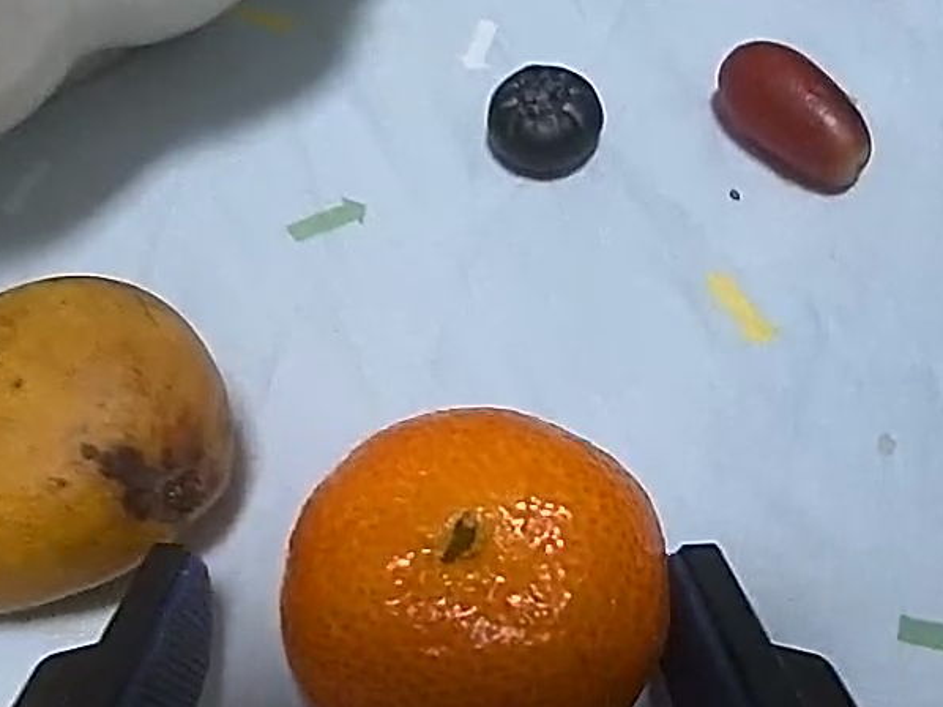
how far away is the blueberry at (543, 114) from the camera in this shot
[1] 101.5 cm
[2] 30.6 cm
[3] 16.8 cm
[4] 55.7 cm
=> 3
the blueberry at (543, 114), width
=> 2.1 cm
